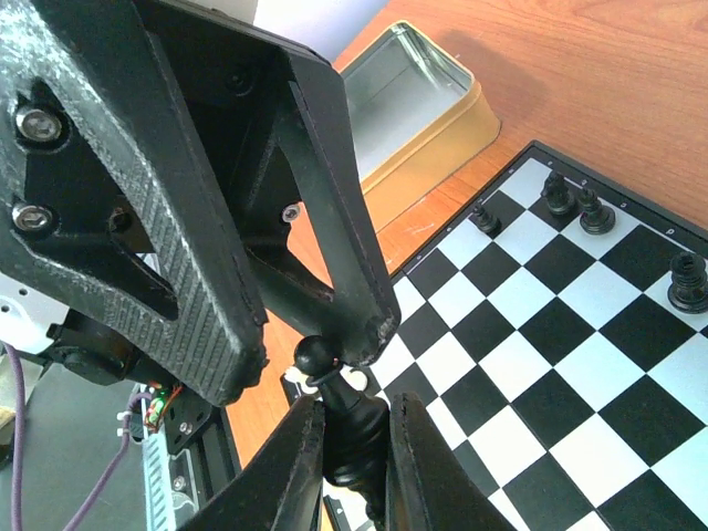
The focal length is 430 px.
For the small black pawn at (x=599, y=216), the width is 0.7 in.
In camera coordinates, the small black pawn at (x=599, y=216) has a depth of 10.0 in.
